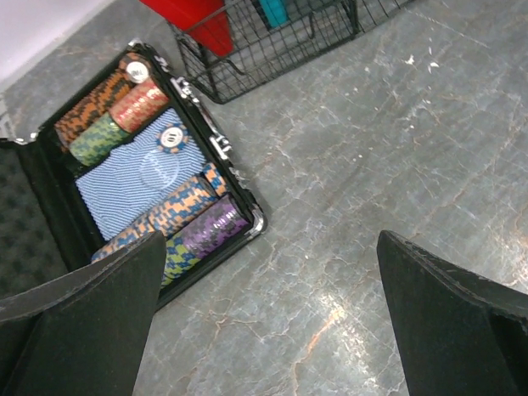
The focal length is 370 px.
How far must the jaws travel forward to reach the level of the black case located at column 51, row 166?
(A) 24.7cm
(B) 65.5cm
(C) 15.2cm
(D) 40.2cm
A

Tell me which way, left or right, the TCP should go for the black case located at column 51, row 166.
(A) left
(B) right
A

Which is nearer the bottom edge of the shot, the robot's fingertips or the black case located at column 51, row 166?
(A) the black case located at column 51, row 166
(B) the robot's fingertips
B

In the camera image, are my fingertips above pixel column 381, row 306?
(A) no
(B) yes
B

